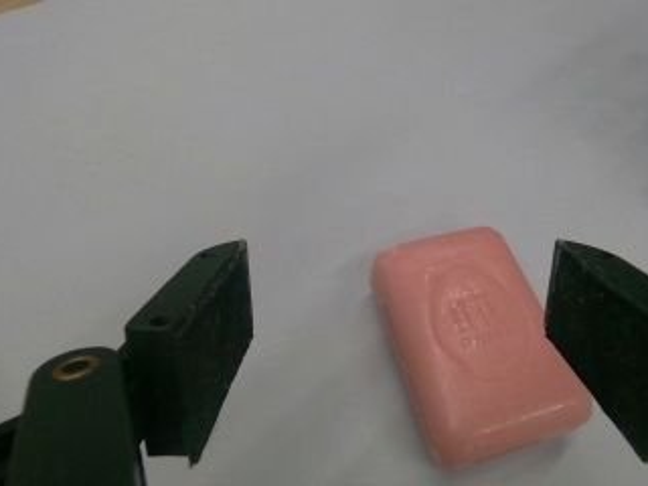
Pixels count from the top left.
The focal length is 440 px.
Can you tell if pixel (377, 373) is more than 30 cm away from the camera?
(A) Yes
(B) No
B
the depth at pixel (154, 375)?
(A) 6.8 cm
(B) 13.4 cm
A
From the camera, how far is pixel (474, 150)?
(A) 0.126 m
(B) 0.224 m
B
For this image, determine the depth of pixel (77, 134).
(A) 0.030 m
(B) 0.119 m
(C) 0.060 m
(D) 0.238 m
D
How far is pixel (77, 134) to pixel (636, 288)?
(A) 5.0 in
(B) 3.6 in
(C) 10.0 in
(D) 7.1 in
C
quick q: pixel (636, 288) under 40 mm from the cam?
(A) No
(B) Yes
A
